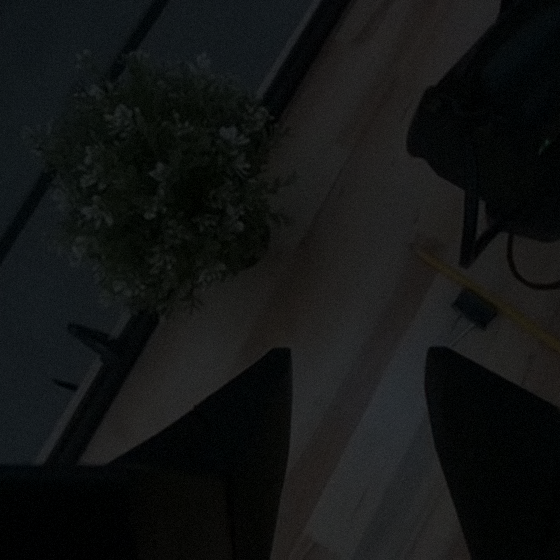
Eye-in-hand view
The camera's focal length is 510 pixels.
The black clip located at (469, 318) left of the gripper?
no
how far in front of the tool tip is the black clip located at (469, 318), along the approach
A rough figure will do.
28 centimeters
